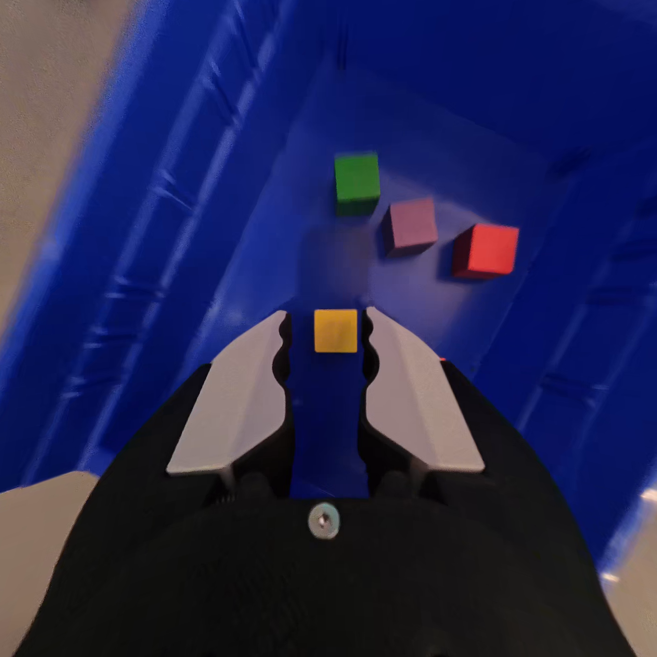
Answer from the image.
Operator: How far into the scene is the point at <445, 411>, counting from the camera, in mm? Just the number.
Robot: 76
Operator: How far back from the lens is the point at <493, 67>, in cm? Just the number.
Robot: 14.3
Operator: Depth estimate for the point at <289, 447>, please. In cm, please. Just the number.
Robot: 7.7
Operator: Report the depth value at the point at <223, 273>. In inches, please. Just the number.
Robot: 7.2
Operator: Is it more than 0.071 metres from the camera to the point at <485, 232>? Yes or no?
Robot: yes
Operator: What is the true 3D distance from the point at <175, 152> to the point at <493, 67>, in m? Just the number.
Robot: 0.164
